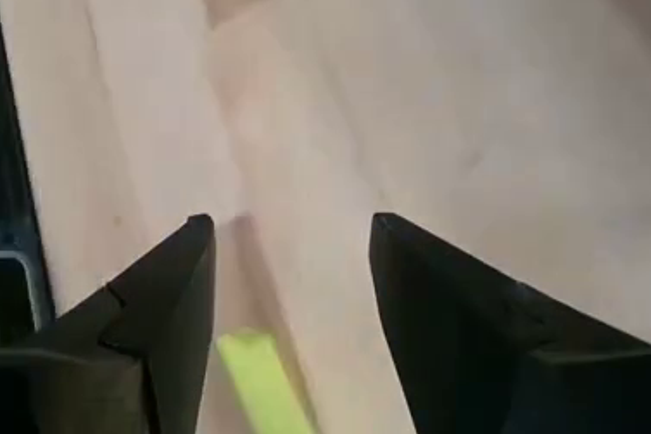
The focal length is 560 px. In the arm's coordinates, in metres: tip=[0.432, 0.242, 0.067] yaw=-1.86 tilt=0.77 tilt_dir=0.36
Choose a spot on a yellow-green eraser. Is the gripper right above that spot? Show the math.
Yellow-green eraser: at (261, 382)
Where the gripper would land: (399, 248)
Error right in the image ≈ -0.043 m
Error up in the image ≈ -0.041 m
Image right, in the arm's axes = (cos(yaw), sin(yaw)) = (cos(-1.86), sin(-1.86)) = (-0.285, -0.958)
Image up, in the arm's axes = (-sin(yaw), cos(yaw)) = (0.958, -0.285)
Move = error right × image right + error up × image up = -0.043 × (-0.285, -0.958) + (-0.041) × (0.958, -0.285) = (-0.027, 0.053) m
Goal = tip + move = (0.432, 0.242) + (-0.027, 0.053) = (0.405, 0.295) m
Distance to move = √((-0.027)² + 0.053²) = 0.059 m
Lined up (within 0.02 m)? 0.059 ≥ 0.02, so no
